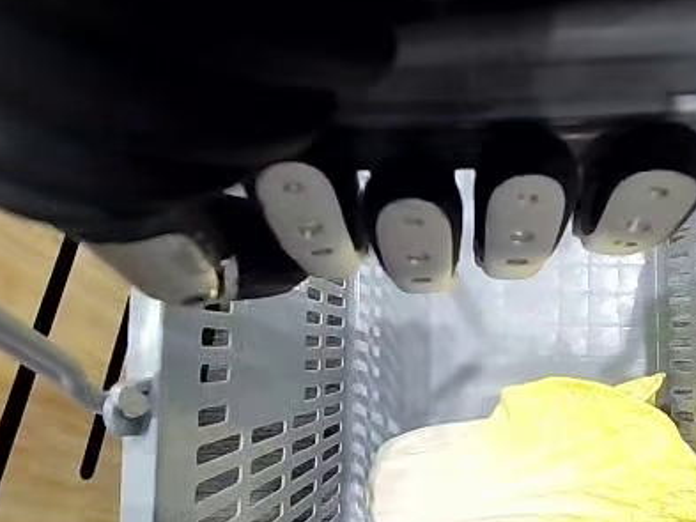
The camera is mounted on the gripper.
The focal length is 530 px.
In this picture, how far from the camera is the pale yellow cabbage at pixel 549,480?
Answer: Estimated at 295 millimeters.
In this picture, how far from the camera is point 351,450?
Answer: Estimated at 376 millimeters.
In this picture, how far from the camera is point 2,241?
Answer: Estimated at 430 millimeters.
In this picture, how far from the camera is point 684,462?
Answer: Estimated at 272 millimeters.
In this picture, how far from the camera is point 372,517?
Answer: Estimated at 333 millimeters.
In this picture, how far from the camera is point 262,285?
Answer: Estimated at 104 millimeters.
